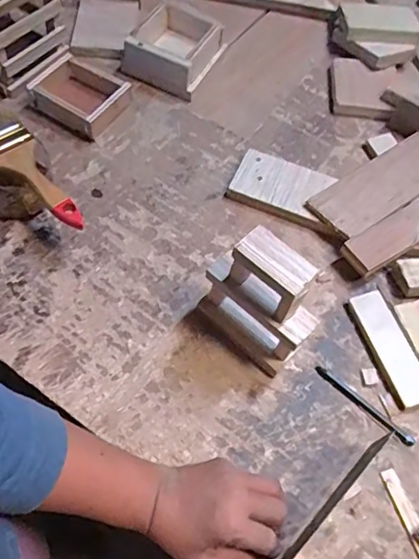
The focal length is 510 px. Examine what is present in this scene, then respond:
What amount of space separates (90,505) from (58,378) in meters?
0.152

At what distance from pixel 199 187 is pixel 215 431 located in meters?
0.300

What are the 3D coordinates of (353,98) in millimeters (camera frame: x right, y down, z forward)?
(199, -250, 728)

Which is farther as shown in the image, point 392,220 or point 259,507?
point 392,220

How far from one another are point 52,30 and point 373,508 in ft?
2.265

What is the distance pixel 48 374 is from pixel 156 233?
205 millimetres

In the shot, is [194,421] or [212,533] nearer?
[212,533]

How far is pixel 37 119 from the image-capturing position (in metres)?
0.685

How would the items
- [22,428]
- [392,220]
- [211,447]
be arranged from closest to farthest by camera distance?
[22,428] → [211,447] → [392,220]

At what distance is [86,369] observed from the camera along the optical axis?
0.513m

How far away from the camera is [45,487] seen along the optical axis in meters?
0.357

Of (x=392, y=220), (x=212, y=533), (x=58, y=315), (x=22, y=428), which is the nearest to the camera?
(x=22, y=428)

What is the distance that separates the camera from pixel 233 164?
25.91 inches

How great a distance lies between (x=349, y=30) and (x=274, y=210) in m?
0.324

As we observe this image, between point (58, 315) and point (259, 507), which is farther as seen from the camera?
point (58, 315)

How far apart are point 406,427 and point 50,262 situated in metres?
0.416

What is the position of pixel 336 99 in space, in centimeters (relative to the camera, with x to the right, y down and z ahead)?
(17.4, -24.8, 72.2)

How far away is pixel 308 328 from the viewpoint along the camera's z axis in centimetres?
47.1

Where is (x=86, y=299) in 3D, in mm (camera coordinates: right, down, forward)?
(-134, 21, 551)

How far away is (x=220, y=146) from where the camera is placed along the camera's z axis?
2.238 feet

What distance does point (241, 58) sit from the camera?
2.483 feet

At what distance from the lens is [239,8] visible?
2.630 feet

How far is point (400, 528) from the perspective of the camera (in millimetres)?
469
